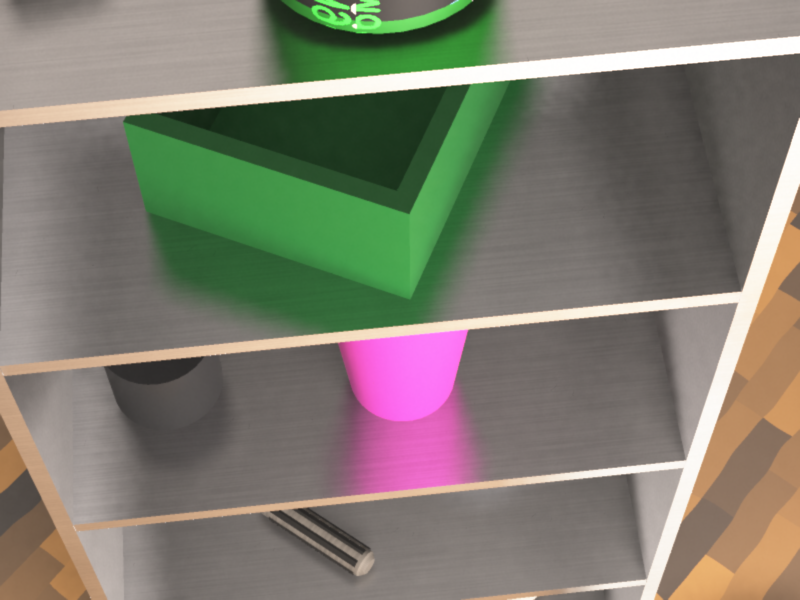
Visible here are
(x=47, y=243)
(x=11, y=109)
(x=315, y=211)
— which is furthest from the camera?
(x=47, y=243)

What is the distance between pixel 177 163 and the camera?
1.919 ft

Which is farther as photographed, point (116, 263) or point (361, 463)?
point (361, 463)

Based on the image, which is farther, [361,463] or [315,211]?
[361,463]

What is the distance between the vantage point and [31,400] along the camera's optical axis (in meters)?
0.646

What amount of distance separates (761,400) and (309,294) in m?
0.555

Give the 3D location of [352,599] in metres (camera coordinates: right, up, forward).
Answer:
(-0.025, -0.158, 0.850)

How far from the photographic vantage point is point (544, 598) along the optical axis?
1.003 m

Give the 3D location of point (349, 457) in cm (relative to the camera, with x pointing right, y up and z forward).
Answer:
(-2.3, -7.1, 73.1)

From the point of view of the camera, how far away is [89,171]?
634mm

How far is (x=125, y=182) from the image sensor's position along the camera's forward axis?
24.85 inches

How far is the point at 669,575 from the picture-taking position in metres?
1.018

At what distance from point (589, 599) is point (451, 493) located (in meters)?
0.171

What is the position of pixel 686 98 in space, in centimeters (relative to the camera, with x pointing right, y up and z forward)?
(11.5, 8.1, 65.0)

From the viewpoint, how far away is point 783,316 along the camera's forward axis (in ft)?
3.655

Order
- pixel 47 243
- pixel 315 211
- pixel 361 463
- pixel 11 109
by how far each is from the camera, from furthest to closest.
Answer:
1. pixel 361 463
2. pixel 47 243
3. pixel 315 211
4. pixel 11 109

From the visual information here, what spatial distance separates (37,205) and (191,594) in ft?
0.979

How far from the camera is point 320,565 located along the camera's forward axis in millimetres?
860

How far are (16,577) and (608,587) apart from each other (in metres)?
0.390

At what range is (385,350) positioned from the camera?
0.668 metres

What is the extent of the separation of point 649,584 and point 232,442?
0.846ft

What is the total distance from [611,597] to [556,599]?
0.134 feet

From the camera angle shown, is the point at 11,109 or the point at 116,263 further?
the point at 116,263
